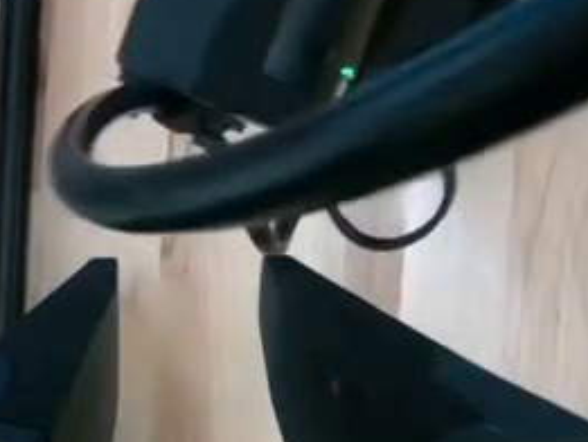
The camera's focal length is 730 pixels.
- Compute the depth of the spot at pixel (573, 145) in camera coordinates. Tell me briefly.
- 34.6 cm or so.
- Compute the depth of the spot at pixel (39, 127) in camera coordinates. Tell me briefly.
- 43.5 cm or so.
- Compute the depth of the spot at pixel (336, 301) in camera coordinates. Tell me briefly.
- 9.3 cm or so.
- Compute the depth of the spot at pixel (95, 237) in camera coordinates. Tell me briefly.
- 42.6 cm or so.
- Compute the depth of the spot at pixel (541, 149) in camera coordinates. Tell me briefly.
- 35.0 cm or so.
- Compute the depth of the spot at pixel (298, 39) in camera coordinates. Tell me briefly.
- 15.5 cm or so.
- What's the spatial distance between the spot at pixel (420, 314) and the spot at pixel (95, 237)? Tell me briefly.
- It's about 18.6 cm.
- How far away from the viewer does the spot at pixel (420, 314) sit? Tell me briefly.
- 37.2 cm.
